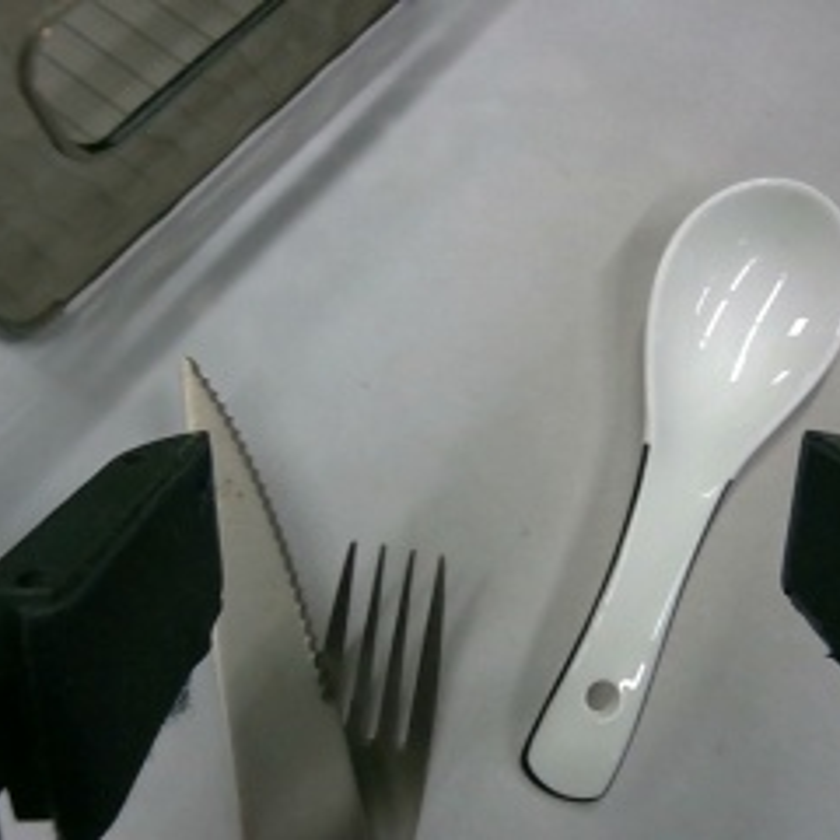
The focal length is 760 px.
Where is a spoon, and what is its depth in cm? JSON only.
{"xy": [708, 421], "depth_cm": 16.4}
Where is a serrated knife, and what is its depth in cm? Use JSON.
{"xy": [246, 579], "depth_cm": 13.9}
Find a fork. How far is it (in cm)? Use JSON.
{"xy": [393, 761], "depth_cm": 14.5}
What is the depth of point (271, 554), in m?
0.142
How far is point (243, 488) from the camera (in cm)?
14.5
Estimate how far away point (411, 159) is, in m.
0.190
